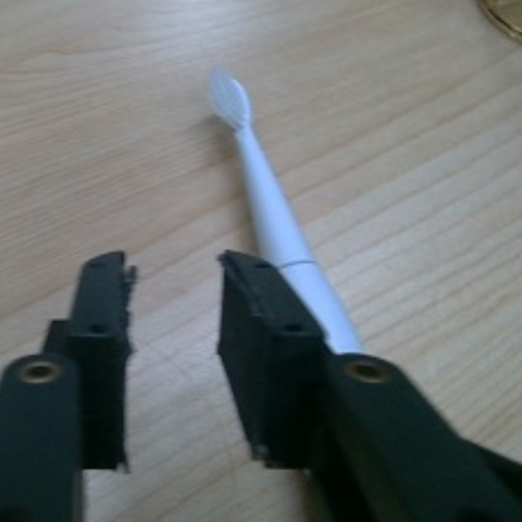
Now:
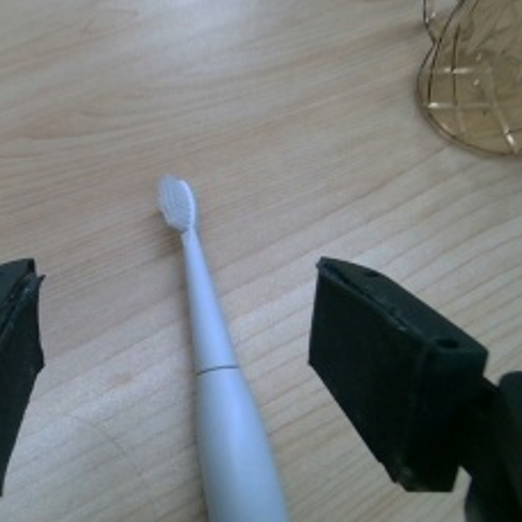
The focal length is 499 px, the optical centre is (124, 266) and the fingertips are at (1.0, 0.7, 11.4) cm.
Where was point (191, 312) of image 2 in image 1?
[253, 214]
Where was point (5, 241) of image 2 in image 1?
[34, 154]
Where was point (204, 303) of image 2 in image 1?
[270, 199]
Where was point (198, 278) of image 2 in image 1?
[259, 173]
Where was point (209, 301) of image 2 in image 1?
[276, 196]
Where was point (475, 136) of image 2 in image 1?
out of view
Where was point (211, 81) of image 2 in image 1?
out of view
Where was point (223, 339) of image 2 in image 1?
[297, 239]
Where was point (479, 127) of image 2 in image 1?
out of view
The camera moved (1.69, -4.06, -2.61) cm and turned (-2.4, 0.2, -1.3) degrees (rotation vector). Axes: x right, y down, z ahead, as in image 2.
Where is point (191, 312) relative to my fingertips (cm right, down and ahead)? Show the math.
Match in image 1: (253, 214)
Lens distortion: small
Corrected for the turn = (253, 214) rotated by (2.4, -0.2, 1.3) degrees = (253, 196)
Parallax in y = 196 - 312 = -116 px
Pixels from centre = 196 - 266 = -70 px
Depth = (focal length * move down - pixels from centre * move ahead) / parallax = (499 * (-4.06) - (-70) * (-2.61)) / (-116) = (-2025.94 - 182.7) / (-116) = -2208.64 / (-116) = 19.0 cm
Right of the camera = (x - centre x) * depth / focal length = (191 - 124) * 19.0 / 499 = 2.6 cm
Down from the camera = (y - centre y) * depth / focal length = (312 - 266) * 19.0 / 499 = 1.8 cm
From the fingertips = (right, down, depth) - fingertips = (2.6, 1.8, 19.0) - (1.0, 0.7, 11.4) = (1.6, 1.1, 7.6) cm
Would closing now pinch that exact spot? no
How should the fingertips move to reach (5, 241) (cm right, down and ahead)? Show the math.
Match in image 1: (34, 154)
Lens distortion: small
Corrected for the turn = (34, 154) rotated by (2.4, -0.2, 1.3) degrees = (34, 130)
Parallax in y = 130 - 241 = -111 px
Pixels from centre = 130 - 266 = -136 px
Depth = (focal length * move down - pixels from centre * move ahead) / parallax = (499 * (-4.06) - (-136) * (-2.61)) / (-111) = (-2025.94 - 354.96) / (-111) = -2380.9 / (-111) = 21.4 cm
Right of the camera = (x - centre x) * depth / focal length = (5 - 124) * 21.4 / 499 = -5.1 cm
Down from the camera = (y - centre y) * depth / focal length = (241 - 266) * 21.4 / 499 = -1.1 cm
From the fingertips = (right, down, depth) - fingertips = (-5.1, -1.1, 21.4) - (1.0, 0.7, 11.4) = (-6.1, -1.8, 10.0) cm
Would closing now pinch that exact spot? no
